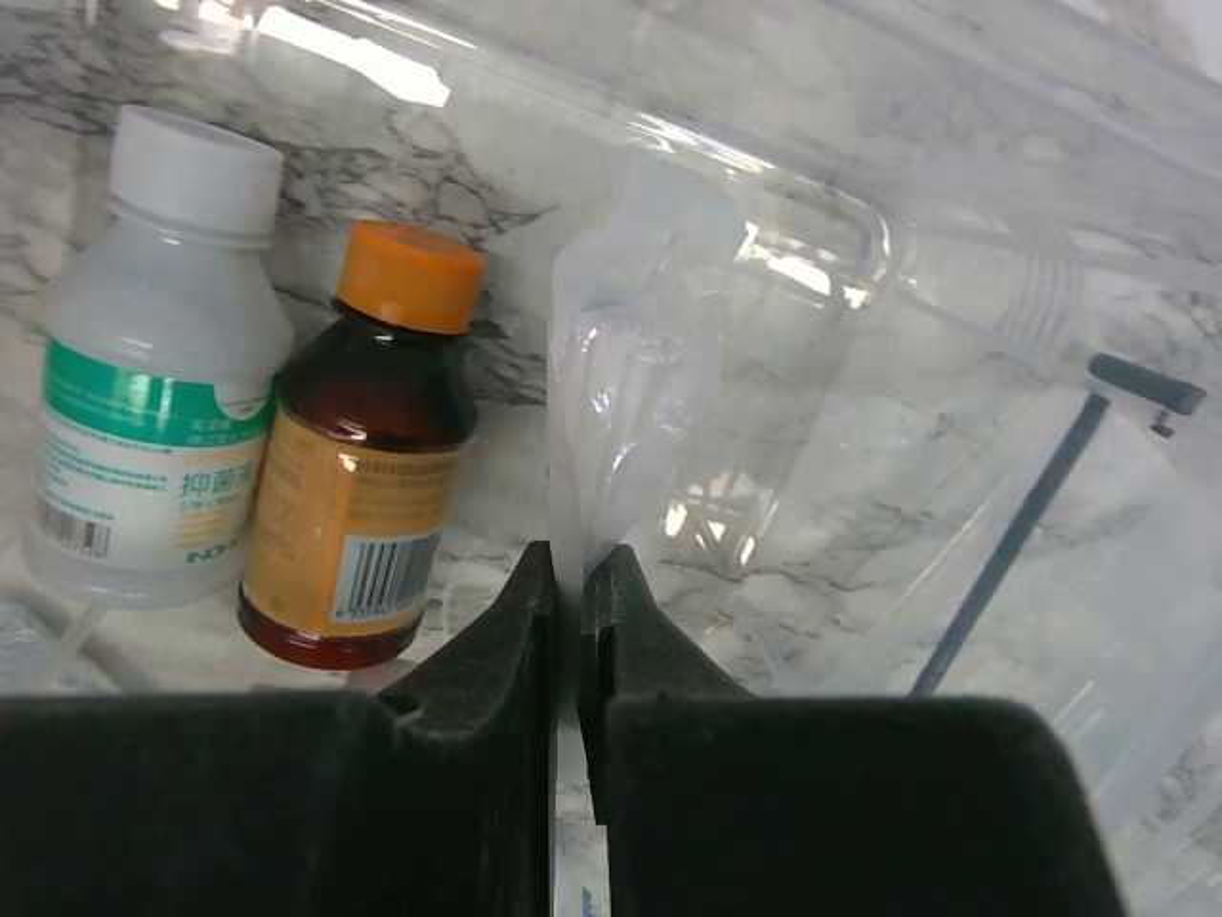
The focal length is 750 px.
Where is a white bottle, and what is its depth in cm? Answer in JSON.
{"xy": [167, 325], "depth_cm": 14.1}
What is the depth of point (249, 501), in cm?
17.2
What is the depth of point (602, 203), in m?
0.186
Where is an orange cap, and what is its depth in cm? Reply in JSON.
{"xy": [413, 277], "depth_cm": 15.1}
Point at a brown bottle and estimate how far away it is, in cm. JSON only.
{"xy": [375, 411], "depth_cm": 15.5}
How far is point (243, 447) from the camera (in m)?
0.160
